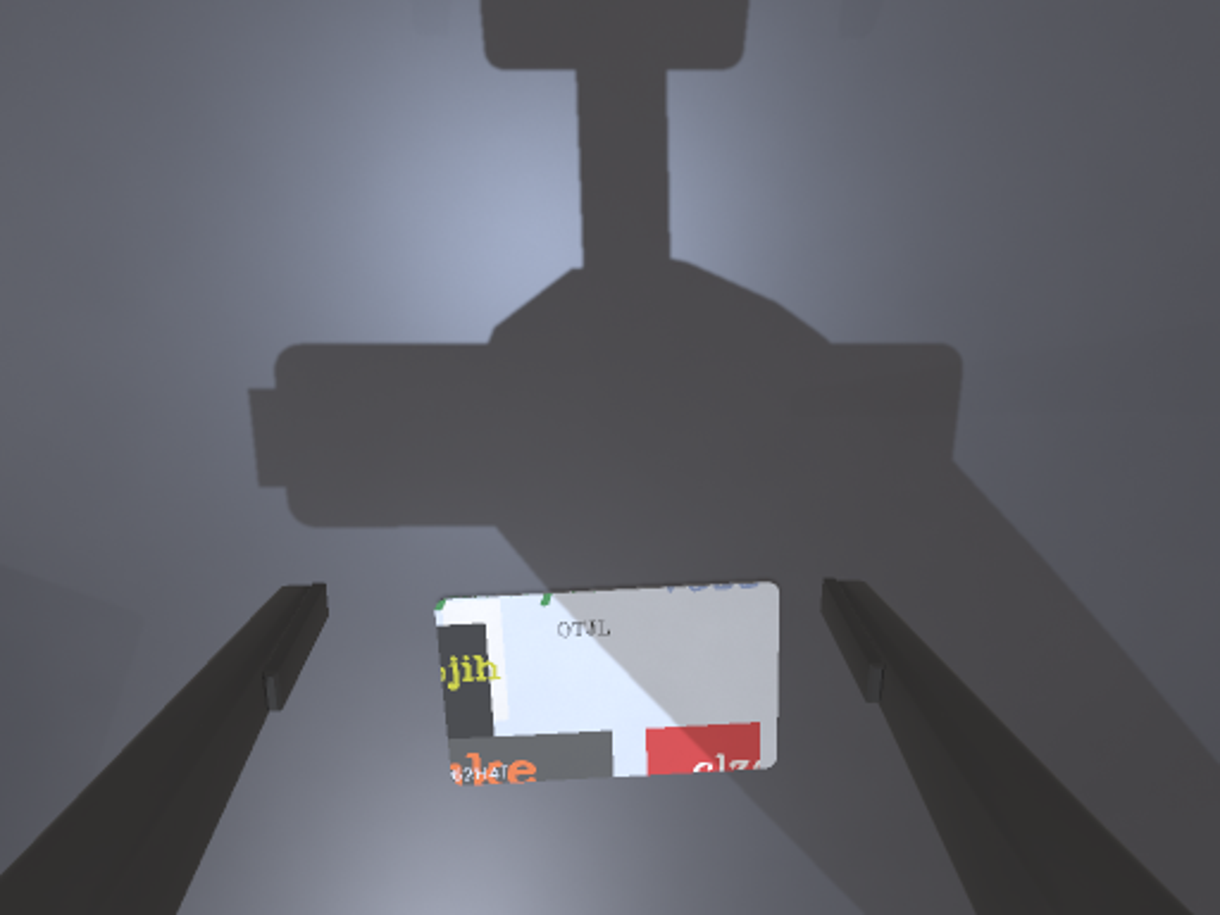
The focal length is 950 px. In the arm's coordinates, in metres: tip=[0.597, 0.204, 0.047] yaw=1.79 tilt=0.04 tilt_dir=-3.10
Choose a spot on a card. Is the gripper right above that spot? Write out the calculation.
Card: pixel (611, 682)
Spot straight below the gripper: (573, 449)
Gap right in the picture ~ 0.009 m
Gap up in the picture ~ -0.062 m
Picture right, in the arm's axes = (cos(yaw), sin(yaw)) = (cos(1.79), sin(1.79)) = (-0.217, 0.976)
Picture up, in the arm's axes = (-sin(yaw), cos(yaw)) = (-0.976, -0.217)
Move = gap right * picture right + gap up * picture up = 0.009 * (-0.217, 0.976) + (-0.062) * (-0.976, -0.217) = (0.059, 0.022) m
Target = tip + move = (0.597, 0.204) + (0.059, 0.022) = (0.656, 0.226) m
Length of the move = sqrt(0.059**2 + 0.022**2) = 0.063 m
Lined up (within 0.02 m)? 0.063 >= 0.02, so no
